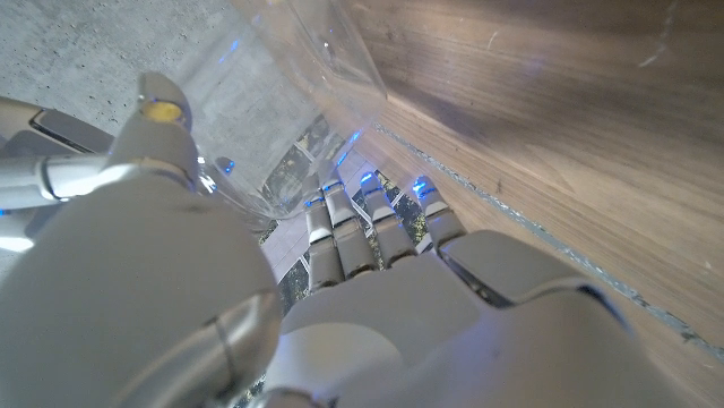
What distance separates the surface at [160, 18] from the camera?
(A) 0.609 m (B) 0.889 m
A
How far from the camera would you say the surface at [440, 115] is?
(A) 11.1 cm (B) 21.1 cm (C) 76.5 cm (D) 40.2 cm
B
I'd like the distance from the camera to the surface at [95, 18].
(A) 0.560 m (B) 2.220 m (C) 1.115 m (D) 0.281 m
A
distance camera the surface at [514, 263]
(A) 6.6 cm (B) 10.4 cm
A
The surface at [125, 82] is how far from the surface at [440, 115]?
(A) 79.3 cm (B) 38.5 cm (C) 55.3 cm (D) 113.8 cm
A
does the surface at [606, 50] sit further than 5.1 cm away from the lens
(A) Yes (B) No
A
